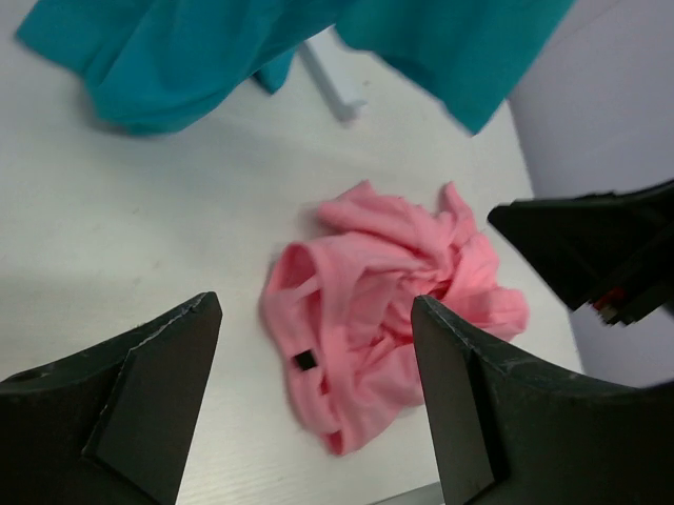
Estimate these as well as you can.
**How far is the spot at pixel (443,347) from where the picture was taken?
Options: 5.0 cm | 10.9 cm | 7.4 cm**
10.9 cm

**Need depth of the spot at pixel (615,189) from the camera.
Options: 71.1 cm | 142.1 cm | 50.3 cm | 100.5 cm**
71.1 cm

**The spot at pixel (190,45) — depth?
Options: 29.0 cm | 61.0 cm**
29.0 cm

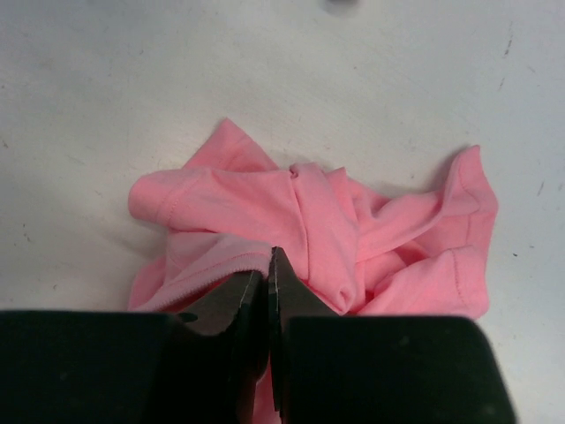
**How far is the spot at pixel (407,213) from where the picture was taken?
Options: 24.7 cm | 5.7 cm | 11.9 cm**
24.7 cm

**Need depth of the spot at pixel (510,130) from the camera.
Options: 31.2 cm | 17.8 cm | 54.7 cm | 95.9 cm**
31.2 cm

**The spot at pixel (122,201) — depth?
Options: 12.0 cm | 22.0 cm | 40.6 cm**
22.0 cm

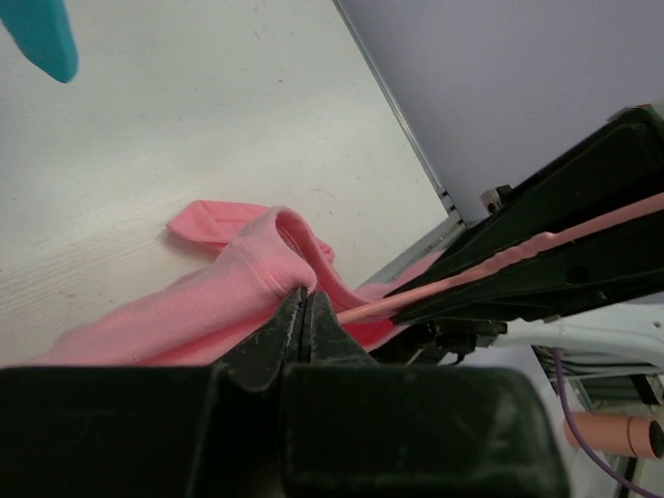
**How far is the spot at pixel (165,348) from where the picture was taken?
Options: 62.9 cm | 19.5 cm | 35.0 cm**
19.5 cm

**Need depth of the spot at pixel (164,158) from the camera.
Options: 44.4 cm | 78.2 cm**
44.4 cm

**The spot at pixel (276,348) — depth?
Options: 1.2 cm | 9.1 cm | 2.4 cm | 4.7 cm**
9.1 cm

